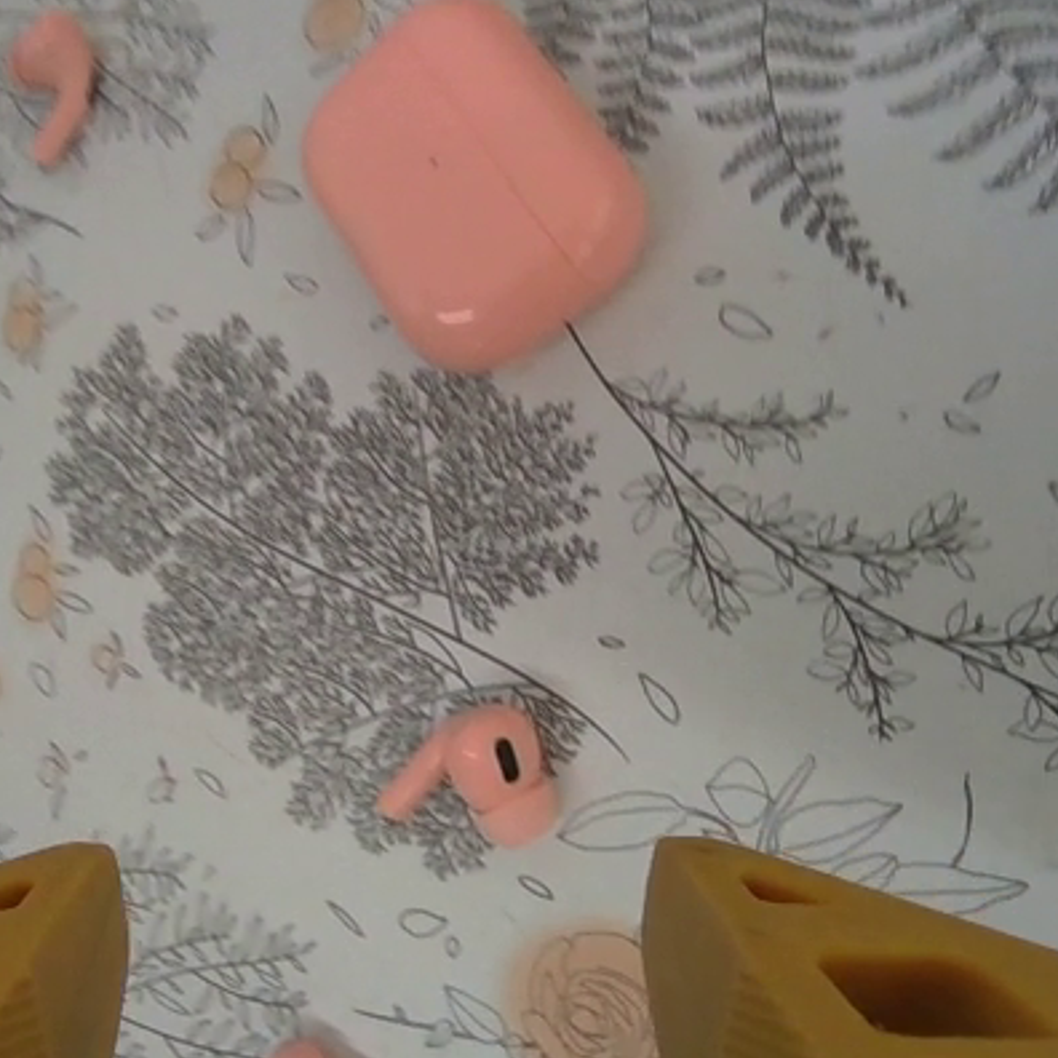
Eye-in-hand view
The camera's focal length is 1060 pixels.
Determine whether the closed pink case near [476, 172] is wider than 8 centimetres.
No.
